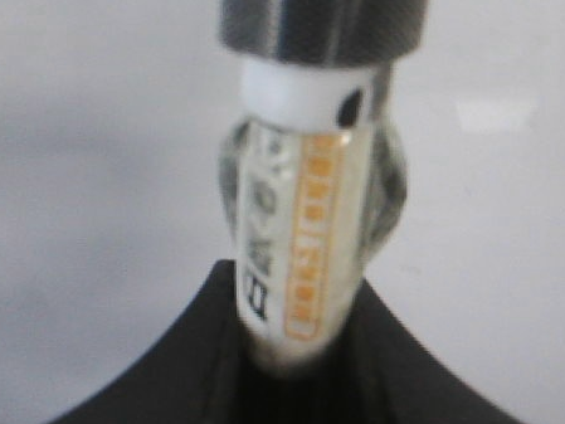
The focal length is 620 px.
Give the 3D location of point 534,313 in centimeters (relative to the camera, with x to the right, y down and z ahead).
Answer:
(10.5, 4.2, 26.1)

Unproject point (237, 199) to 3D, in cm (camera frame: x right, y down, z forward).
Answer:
(-0.7, -0.2, 9.9)

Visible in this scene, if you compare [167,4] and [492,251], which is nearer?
[167,4]

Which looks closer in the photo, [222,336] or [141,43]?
[222,336]

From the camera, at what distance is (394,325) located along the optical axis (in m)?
0.098

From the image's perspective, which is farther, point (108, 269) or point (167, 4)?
point (108, 269)

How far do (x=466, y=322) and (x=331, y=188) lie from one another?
199 millimetres

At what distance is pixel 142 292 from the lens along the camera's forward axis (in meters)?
0.238

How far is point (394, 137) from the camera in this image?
0.213 meters

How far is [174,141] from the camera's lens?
0.690ft

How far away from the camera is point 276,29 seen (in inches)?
3.00

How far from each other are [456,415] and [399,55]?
4.4 centimetres

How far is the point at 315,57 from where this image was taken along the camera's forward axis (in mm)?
76

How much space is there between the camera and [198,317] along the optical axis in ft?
0.326

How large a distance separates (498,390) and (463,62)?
170 mm

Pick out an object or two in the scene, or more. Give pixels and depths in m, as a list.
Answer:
- marker (306, 233): 0.086 m

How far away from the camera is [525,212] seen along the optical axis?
0.224 m

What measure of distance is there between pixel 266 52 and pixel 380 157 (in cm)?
2.4
